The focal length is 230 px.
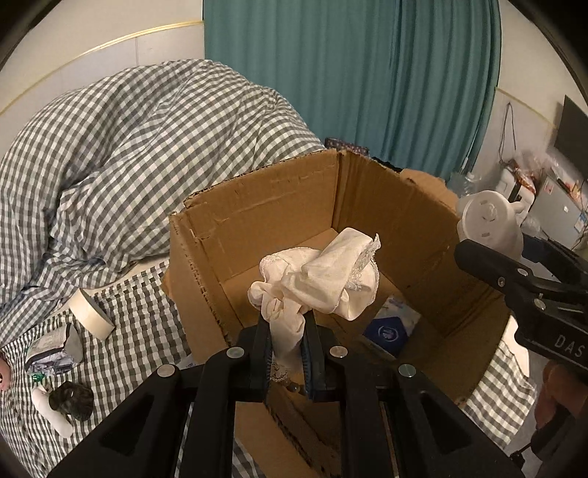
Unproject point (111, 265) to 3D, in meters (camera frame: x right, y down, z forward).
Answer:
(-0.279, 0.022, 0.285)

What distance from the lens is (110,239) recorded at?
10.30 inches

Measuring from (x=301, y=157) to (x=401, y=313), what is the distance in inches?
8.88

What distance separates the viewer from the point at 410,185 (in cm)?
22.1

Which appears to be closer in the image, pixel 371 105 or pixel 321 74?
pixel 321 74

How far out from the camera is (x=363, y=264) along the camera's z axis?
0.110m

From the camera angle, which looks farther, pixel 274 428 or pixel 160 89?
pixel 160 89

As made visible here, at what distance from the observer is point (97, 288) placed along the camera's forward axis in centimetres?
30.0

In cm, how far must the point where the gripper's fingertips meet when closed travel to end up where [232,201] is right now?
15.7

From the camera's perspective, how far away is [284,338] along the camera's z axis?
0.100m

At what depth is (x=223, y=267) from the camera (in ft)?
0.971

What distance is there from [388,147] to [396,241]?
2.065 m

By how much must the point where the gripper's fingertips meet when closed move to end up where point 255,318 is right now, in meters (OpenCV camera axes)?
(-0.037, 0.051, 0.149)

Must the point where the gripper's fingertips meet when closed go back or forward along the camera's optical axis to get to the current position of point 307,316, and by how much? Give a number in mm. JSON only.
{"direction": "back", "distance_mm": 27}

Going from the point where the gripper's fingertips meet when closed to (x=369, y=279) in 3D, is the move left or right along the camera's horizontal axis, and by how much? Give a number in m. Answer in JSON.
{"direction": "right", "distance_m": 0.044}

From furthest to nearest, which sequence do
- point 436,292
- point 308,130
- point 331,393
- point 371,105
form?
point 371,105 → point 308,130 → point 436,292 → point 331,393

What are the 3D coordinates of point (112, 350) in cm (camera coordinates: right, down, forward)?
(-25.0, 14.2, 23.4)

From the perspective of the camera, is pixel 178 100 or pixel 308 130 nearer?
pixel 178 100

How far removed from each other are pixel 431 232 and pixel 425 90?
6.382ft

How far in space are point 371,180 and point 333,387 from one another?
0.262m

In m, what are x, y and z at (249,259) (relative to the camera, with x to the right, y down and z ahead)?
(-0.050, 0.011, 0.315)

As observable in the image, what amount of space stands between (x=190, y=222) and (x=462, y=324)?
340 millimetres

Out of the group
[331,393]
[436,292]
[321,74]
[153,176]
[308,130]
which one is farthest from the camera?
[321,74]

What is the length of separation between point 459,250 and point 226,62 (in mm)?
1320

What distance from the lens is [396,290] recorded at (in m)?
0.297

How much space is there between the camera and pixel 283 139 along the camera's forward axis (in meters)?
0.360

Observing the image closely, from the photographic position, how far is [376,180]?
0.261 meters
